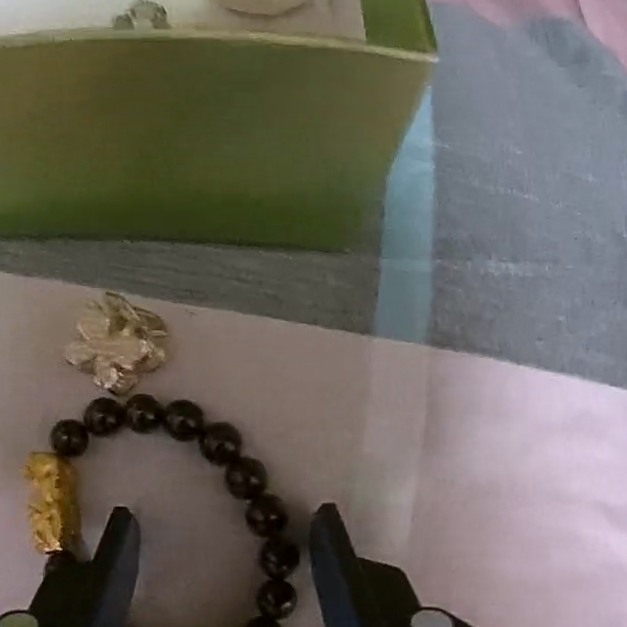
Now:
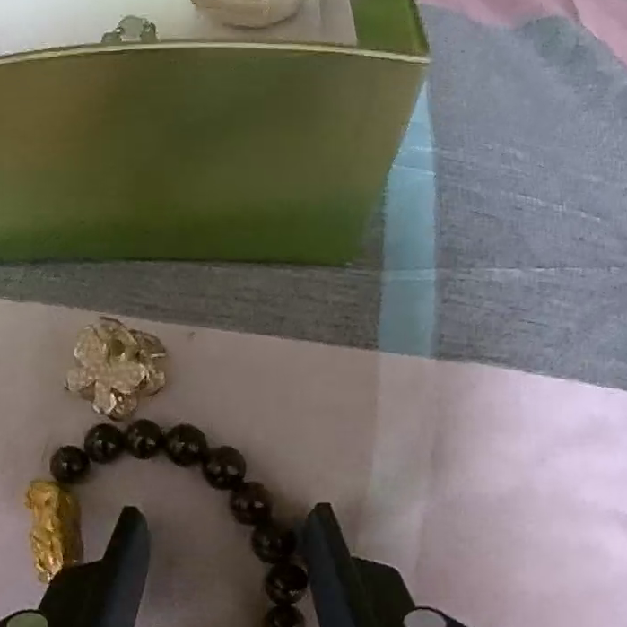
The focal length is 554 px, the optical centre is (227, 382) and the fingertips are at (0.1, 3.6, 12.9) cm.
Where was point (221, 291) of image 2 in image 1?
[221, 272]
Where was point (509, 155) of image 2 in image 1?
[508, 152]
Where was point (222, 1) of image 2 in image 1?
out of view
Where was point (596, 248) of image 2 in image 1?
[590, 246]
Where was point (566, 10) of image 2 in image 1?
[571, 12]
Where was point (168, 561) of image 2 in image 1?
[163, 531]
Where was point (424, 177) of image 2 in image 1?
[424, 169]
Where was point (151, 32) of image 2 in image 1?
[162, 18]
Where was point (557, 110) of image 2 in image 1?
[558, 110]
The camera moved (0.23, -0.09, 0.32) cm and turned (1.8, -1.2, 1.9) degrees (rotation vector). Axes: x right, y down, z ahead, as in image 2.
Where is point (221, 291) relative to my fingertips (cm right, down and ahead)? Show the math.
In image 1: (221, 272)
Lens distortion: small
With the camera's turn undone = (221, 272) rotated by (-1.8, 1.2, -1.9) degrees = (229, 290)
Parallax in x = 229 - 221 = 8 px, too small to triangulate
Depth by eye ~ 13.6 cm
Right of the camera = (x - centre x) * depth / focal length = (221 - 227) * 13.6 / 554 = -0.1 cm
Down from the camera = (y - centre y) * depth / focal length = (291 - 382) * 13.6 / 554 = -2.2 cm
From the fingertips = (right, down, depth) - fingertips = (-0.1, -2.2, 13.6) - (0.1, 3.6, 12.9) = (-0.2, -5.8, 0.7) cm
Would closing now pinch that exact spot? no
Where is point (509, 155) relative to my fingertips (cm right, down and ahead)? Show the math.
In image 1: (508, 152)
Lens distortion: too large to triangulate
Depth by eye ~ 14.8 cm
Right of the camera ~ 8.9 cm
Down from the camera ~ -7.2 cm
From the fingertips = (right, down, depth) - fingertips = (8.9, -7.2, 14.8) - (0.1, 3.6, 12.9) = (8.8, -10.8, 1.9) cm
Would closing now pinch that exact spot? no
